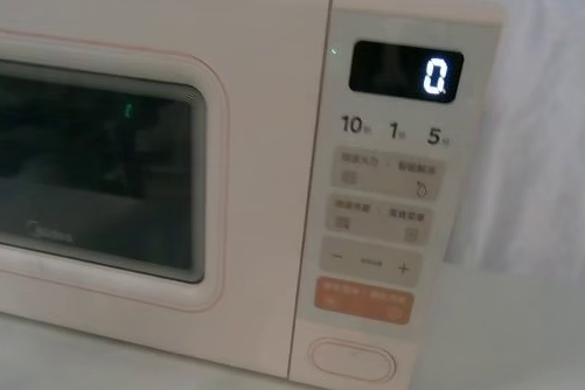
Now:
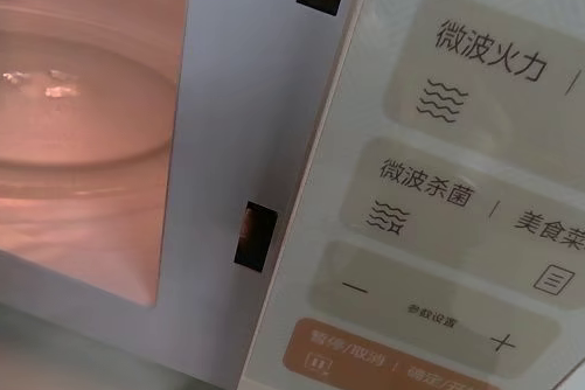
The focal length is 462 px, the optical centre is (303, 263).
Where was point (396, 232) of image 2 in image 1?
[347, 227]
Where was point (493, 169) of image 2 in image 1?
[373, 196]
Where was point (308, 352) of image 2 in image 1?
[325, 295]
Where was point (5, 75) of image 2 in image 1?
hidden
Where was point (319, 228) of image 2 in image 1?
[318, 232]
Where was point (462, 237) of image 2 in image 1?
[372, 224]
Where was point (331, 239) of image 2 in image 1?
[323, 236]
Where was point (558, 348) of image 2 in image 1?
[426, 265]
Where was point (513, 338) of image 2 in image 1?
[406, 265]
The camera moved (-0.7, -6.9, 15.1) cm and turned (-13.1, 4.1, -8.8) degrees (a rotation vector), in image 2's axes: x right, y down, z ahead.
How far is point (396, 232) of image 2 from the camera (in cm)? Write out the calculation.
Same point in image 1: (347, 227)
Lens distortion: small
Without the rotation = (347, 227) rotated by (13.1, -4.1, 8.8) degrees = (329, 123)
Parallax in y = 123 - 232 = -109 px
Pixels from centre = 123 - 263 = -140 px
Depth = (focal length · move down - pixels from centre · move ahead) / parallax = (462 · (-6.9) - (-140) · 15.1) / (-109) = (-3187.8 - (-2114)) / (-109) = -1073.8 / (-109) = 9.9 cm
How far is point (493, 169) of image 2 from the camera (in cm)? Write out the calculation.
Same point in image 1: (373, 196)
Lens distortion: small
Without the rotation = (373, 196) rotated by (13.1, -4.1, 8.8) degrees = (361, 94)
Parallax in x = 361 - 493 = -132 px
Pixels from centre = 361 - 303 = 58 px
Depth = (focal length · move right - pixels from centre · move ahead) / parallax = (462 · (-0.7) - 58 · 15.1) / (-132) = (-323.4 - 875.8) / (-132) = -1199.2 / (-132) = 9.1 cm
